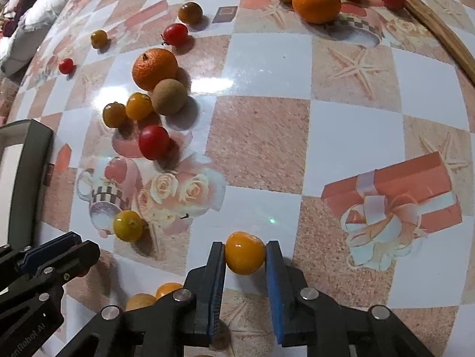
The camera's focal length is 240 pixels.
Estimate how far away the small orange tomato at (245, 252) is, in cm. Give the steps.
Real size ≈ 2.2 cm
Endpoints: (245, 232), (245, 275)
Size in pixels = 275 - 232 = 43 px
Depth = focal length · real size / size in pixels = 240 · 2.2 / 43 = 12.3 cm
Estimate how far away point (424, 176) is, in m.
0.122
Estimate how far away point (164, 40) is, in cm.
17.0
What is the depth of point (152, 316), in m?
0.064
